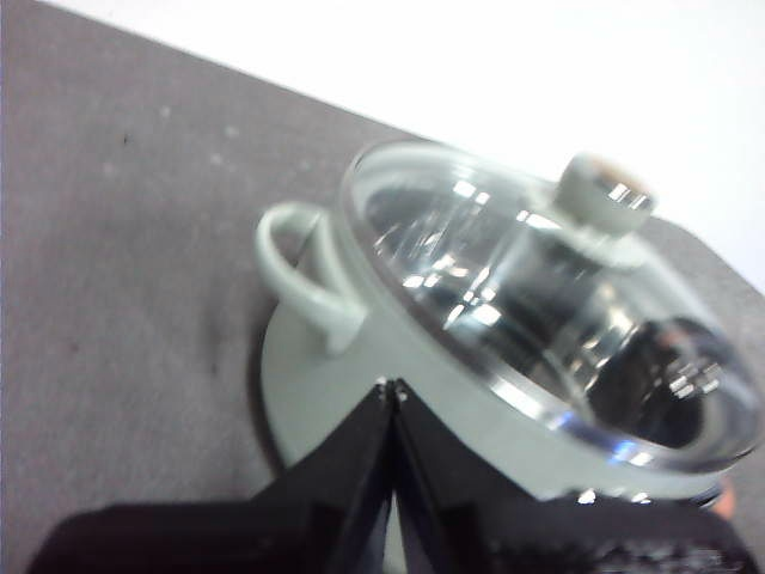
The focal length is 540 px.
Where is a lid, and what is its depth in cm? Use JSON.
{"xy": [634, 365], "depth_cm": 32.1}
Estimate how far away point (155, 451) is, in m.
0.26
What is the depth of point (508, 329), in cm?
36.7
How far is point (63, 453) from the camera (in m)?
0.24
